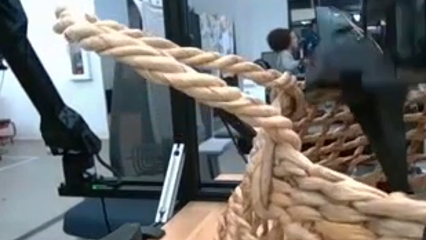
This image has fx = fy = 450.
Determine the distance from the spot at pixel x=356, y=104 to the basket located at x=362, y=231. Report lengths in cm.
I'd say 14.4 cm.
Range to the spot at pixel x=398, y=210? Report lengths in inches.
5.4 in.
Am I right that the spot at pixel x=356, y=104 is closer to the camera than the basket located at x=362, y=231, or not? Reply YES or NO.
NO
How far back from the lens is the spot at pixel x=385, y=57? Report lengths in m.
It's roughly 0.273 m from the lens.
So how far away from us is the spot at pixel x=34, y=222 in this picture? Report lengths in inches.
Roughly 121.8 in.
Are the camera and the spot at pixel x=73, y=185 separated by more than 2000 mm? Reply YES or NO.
NO
